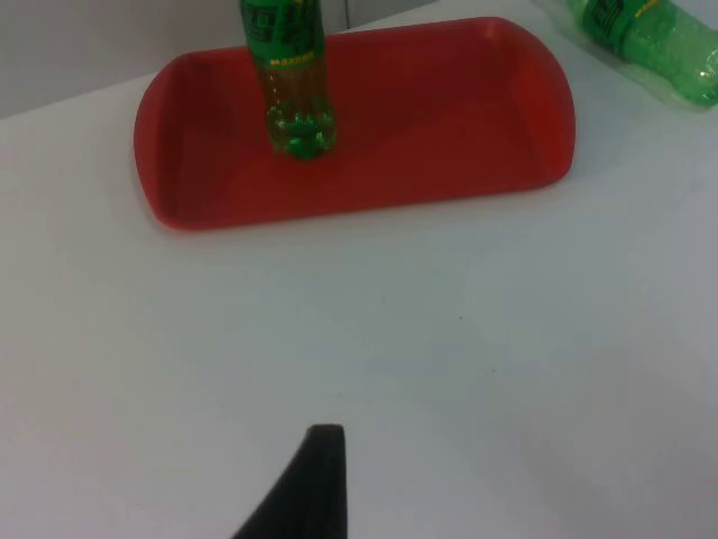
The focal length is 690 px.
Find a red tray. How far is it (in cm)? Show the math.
Position in the image: (454, 109)
Edges: (134, 149), (570, 95)
Apparent span = √((570 - 134)² + (149 - 95)²) = 439 px
Real span ≈ 38.1 cm
Depth = focal length · real span / apparent span = 690 · 38.1 / 439 = 59.9 cm
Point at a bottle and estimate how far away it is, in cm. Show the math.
Position in the image: (283, 28)
Edges: (260, 81), (326, 72)
Apparent span = √((326 - 260)² + (81 - 72)²) = 67 px
Real span ≈ 5.4 cm
Depth = focal length · real span / apparent span = 690 · 5.4 / 67 = 55.6 cm
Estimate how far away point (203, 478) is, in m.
0.429
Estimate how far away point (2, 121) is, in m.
0.688
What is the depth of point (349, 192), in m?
0.583
